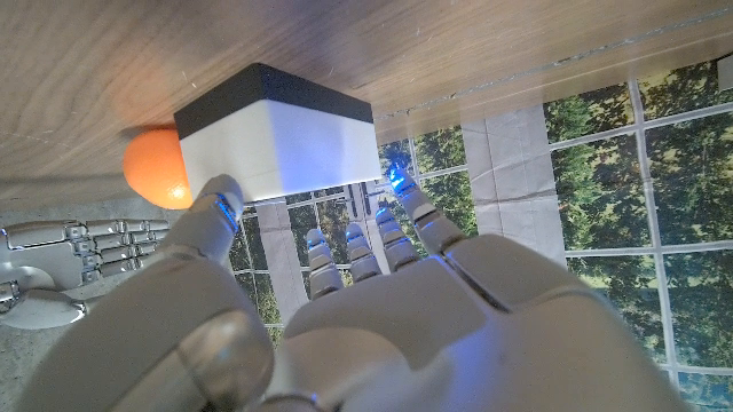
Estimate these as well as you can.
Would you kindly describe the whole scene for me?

A metallic robotic hand reaches toward a black and white block on a wooden surface, with a round orange item beside the block. Another robotic hand is visible at the left. Behind them is a backdrop showing window panes with green foliage.

Between the orange at pixel (155,167) and the item at pixel (281,133), which is further from where the shot was taken?

The orange.

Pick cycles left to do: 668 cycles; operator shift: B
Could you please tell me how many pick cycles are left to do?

668 cycles

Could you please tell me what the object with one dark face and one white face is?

It looks like a rectangular block or box with a dark side and a white side.

What is the maximum extent of the item at pixel (281,133)? In millimetres, please.

184 mm.

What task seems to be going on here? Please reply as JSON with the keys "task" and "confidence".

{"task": "grasping or handling an object with a robotic hand", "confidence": "medium"}

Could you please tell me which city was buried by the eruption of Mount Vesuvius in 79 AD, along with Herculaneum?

The Roman city of Pompeii was buried by that eruption.

